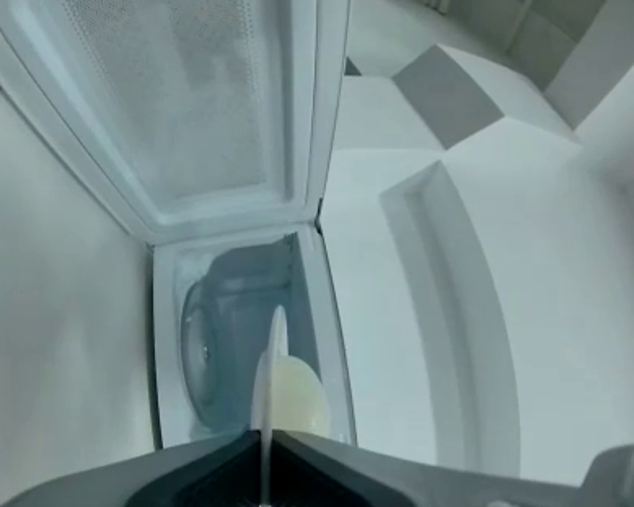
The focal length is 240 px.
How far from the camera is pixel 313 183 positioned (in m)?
0.281

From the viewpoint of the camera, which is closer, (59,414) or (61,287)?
(59,414)

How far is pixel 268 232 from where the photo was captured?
1.113 ft

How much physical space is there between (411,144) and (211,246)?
649mm

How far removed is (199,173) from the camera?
0.243 metres

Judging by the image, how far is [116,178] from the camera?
0.654 feet

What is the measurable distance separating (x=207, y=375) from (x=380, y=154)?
0.692m

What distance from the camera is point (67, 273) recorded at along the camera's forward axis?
153 mm

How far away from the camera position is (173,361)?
253 millimetres

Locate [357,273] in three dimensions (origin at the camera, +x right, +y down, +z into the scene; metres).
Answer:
(0.119, 0.054, 0.722)

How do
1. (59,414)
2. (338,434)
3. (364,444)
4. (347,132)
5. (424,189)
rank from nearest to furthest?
(59,414) < (338,434) < (364,444) < (347,132) < (424,189)

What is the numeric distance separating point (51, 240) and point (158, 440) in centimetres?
27.1

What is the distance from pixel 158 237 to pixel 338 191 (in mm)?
600

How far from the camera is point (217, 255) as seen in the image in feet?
1.325

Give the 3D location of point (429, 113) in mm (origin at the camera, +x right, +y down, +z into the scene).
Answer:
(374, -468, 783)

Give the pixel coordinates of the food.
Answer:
[299, 398]

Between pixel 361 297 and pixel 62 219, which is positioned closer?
pixel 62 219

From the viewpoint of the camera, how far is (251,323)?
0.534m

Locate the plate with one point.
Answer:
(268,388)
